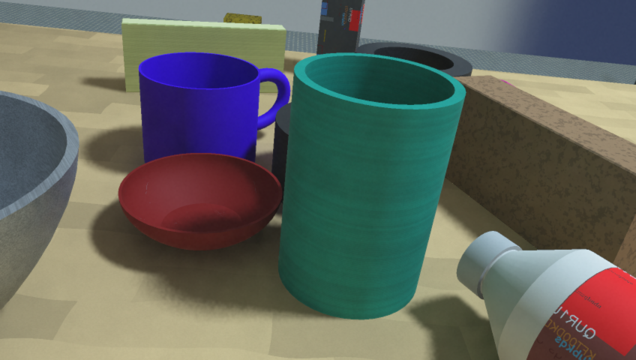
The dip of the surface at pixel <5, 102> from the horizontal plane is 81 degrees.
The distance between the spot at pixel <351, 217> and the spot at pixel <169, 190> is 14.0 cm.
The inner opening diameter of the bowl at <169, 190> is 8.5 cm.
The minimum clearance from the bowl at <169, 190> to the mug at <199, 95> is 0.8 cm.
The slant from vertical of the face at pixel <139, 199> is 41 degrees.
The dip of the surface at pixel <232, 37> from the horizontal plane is 90 degrees.
